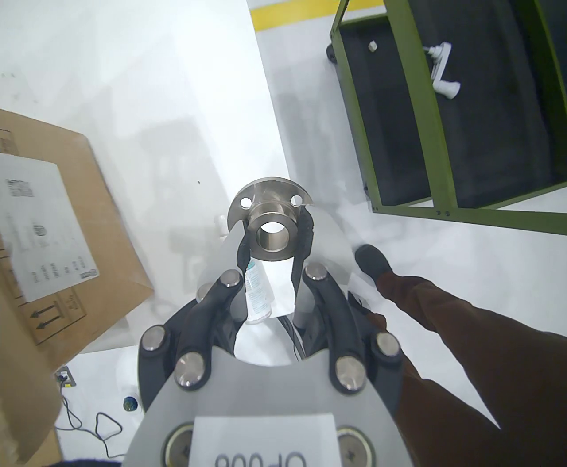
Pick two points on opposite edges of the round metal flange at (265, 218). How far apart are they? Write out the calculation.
Actual size ≈ 5.1 cm
Endpoints: (252, 256), (280, 177)
Apparent size = √((280 - 252)² + (256 - 177)²) = 84 px
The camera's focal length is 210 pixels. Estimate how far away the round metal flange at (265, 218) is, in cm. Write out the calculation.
Distance = focal length · actual size / apparent size = 210 · 5.1 / 84 = 12.8 cm
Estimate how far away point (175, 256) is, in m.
0.291
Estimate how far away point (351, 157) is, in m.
0.854
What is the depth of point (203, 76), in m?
0.261
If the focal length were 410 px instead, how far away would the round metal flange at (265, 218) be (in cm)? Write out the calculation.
Distance = focal length · actual size / apparent size = 410 · 5.1 / 84 = 24.9 cm
